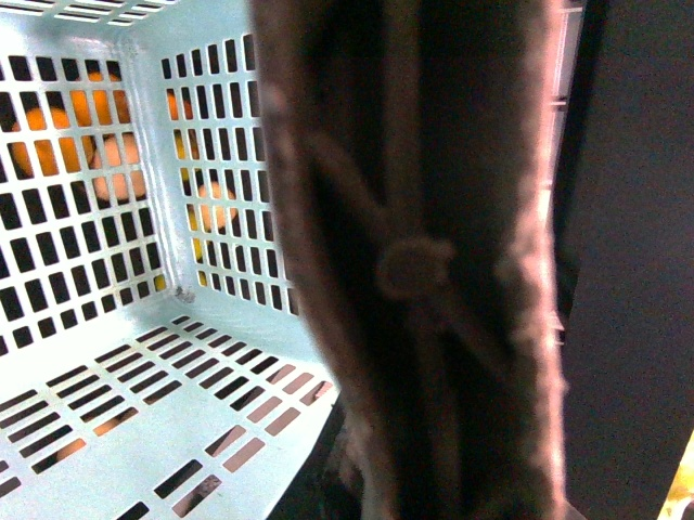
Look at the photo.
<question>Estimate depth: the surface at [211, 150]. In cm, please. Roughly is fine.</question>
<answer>29 centimetres</answer>
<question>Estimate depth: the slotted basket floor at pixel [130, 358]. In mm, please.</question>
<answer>290 millimetres</answer>
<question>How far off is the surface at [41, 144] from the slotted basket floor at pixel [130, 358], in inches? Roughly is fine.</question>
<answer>6 inches</answer>
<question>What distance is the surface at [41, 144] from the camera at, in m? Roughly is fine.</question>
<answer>0.26 metres</answer>
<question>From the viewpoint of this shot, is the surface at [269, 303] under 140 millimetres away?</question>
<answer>no</answer>
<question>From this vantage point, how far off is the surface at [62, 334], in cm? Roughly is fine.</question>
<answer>28 centimetres</answer>
